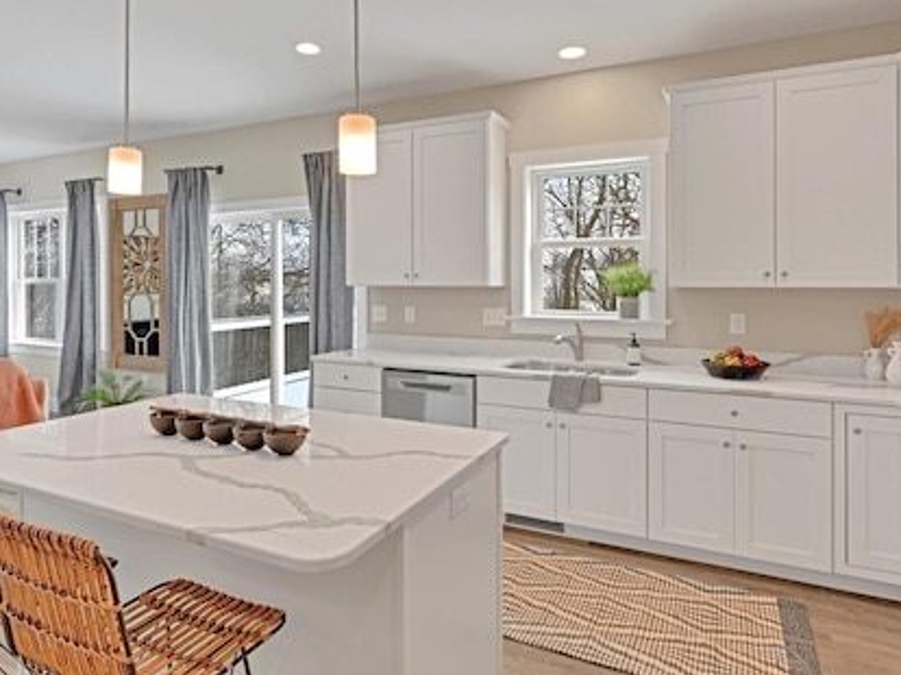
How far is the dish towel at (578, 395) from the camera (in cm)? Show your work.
Endpoints: (548, 392), (602, 392)
True span ≈ 28.2 cm
Span in pixels = 602 - 548 = 54 px
Focal length ≈ 630 px
Distance = focal length × true span / span in pixels = 630 × 28.2 / 54 = 329.0 cm
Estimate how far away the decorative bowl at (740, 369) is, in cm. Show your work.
Endpoints: (702, 363), (770, 366)
True span ≈ 34.7 cm
Span in pixels = √((770 - 702)² + (366 - 363)²) = 68 px
Distance = focal length × true span / span in pixels = 630 × 34.7 / 68 = 321.5 cm
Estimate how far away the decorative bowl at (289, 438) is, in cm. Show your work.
Endpoints: (263, 435), (308, 434)
True span ≈ 13.3 cm
Span in pixels = √((308 - 263)² + (435 - 434)²) = 45 px
Distance = focal length × true span / span in pixels = 630 × 13.3 / 45 = 186.2 cm
